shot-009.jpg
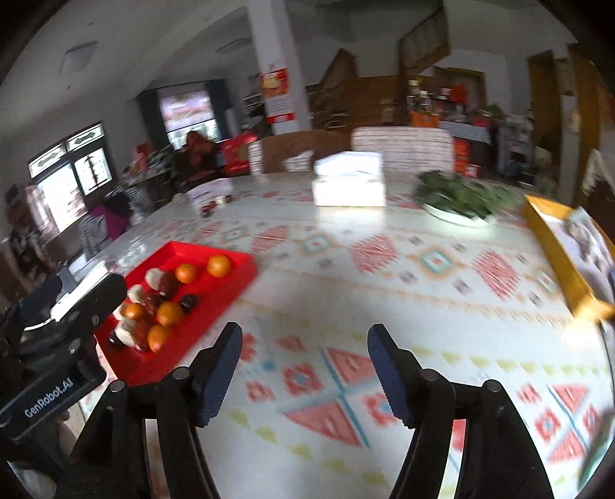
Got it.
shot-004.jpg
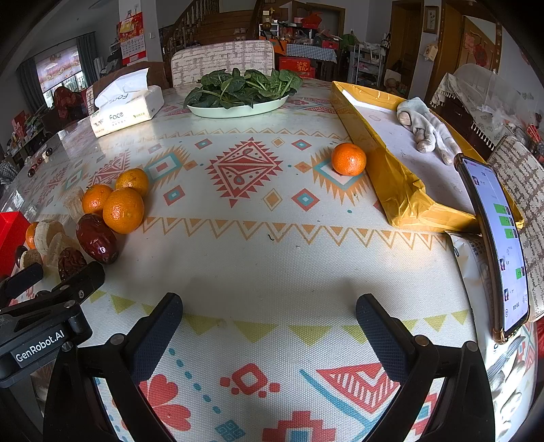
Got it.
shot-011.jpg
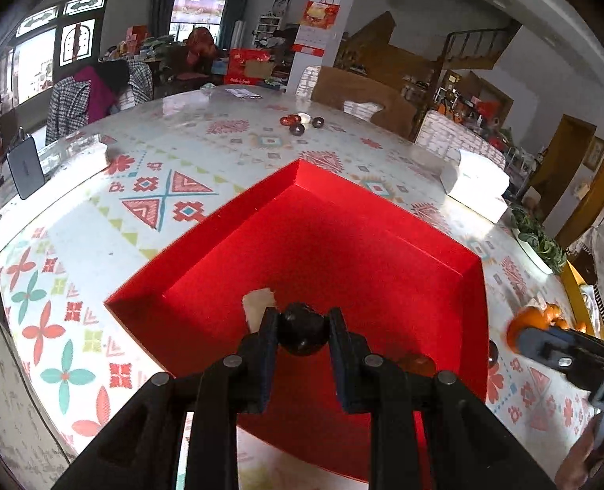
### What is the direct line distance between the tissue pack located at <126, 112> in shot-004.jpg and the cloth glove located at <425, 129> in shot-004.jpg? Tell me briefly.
Close to 50.8 centimeters.

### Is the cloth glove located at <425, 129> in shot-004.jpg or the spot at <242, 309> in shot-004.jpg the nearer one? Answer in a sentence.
The spot at <242, 309> in shot-004.jpg is the nearer one.

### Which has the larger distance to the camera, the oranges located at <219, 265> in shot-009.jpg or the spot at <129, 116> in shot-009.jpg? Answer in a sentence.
The spot at <129, 116> in shot-009.jpg sits farther back.

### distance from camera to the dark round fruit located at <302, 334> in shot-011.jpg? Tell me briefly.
Maybe 10.8 centimeters.

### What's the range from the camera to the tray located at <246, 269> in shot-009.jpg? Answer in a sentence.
It's roughly 30.1 centimeters from the lens.

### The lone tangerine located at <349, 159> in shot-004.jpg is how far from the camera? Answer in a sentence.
That's 16.2 centimeters.

